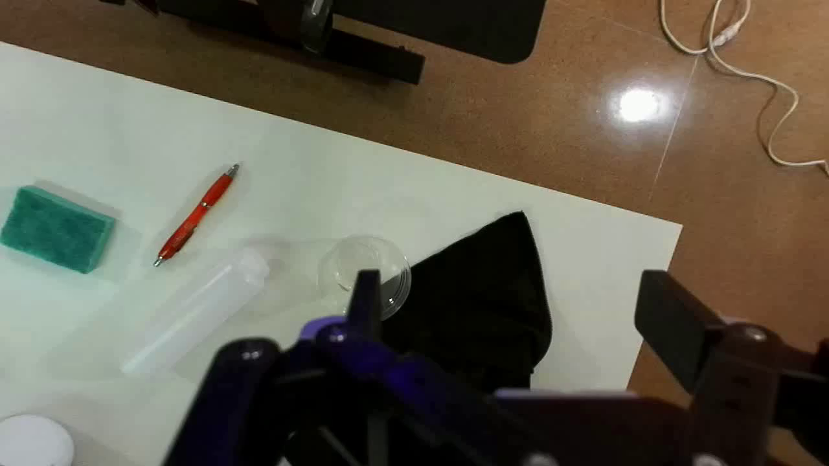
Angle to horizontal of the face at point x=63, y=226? 2°
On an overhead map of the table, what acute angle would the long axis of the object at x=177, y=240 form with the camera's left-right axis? 50°
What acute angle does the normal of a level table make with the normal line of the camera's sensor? 17°
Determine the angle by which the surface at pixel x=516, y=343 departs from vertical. 72°
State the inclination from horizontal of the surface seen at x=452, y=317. 48°
